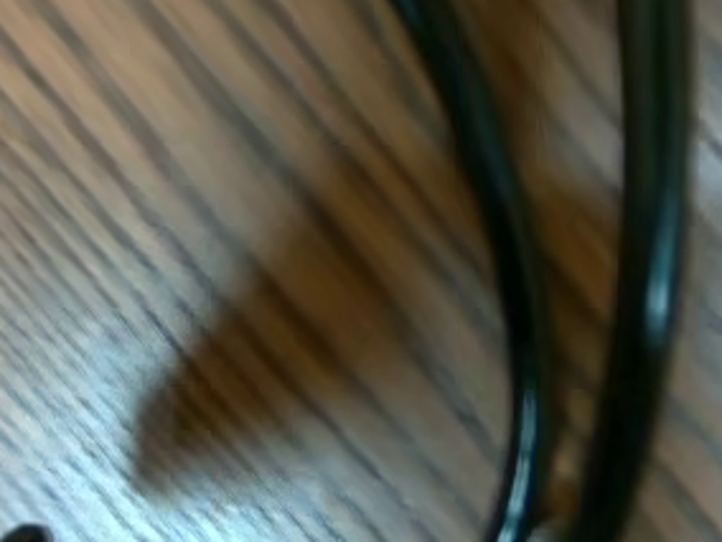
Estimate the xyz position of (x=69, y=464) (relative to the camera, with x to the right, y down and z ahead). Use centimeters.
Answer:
(-3.8, 2.5, 10.5)

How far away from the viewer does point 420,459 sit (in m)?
0.095

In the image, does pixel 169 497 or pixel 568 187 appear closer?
pixel 568 187

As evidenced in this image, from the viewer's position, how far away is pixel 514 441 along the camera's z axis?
3.60 inches

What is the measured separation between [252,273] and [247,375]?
0.013 meters

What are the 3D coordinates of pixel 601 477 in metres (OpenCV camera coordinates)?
(0.024, 0.021, 0.086)

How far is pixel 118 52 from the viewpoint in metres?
0.087

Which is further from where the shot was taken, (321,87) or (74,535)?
(74,535)

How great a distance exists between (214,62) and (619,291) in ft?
0.156

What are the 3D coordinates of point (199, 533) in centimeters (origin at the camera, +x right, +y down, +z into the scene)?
(-2.1, 3.4, 10.4)

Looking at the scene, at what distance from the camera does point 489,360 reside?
0.090 meters

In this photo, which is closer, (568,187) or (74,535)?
(568,187)

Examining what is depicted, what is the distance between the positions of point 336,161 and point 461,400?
0.030m

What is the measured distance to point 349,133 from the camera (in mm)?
85

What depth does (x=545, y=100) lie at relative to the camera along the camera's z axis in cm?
8.1

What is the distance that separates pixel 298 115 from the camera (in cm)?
8.6

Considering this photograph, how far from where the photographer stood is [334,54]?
0.083 m

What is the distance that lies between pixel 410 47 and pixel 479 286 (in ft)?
0.083

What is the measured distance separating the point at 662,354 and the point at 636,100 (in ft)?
0.082

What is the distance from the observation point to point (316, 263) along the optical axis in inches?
3.55

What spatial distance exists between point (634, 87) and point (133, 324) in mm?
60
